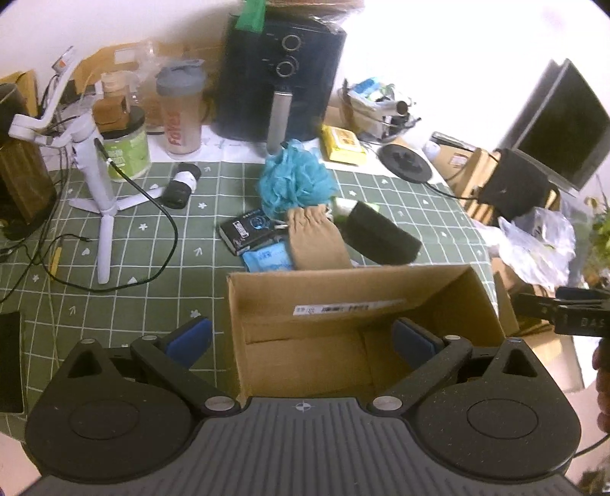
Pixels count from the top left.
I want the one farther from the camera, the point at (441, 210) or the green gridded desk near (153, 290).
point at (441, 210)

distance camera the point at (290, 38)
(Unit: centimeters)
38.7

Say which is nearer to the lens: the point at (164, 278) or the point at (461, 55).
point at (164, 278)

Is distance camera to the point at (145, 211) smaller than 30 centimetres? (Y/N)
N

What's the z-distance of the point at (192, 66) from the camera, in centimeters?
36.7

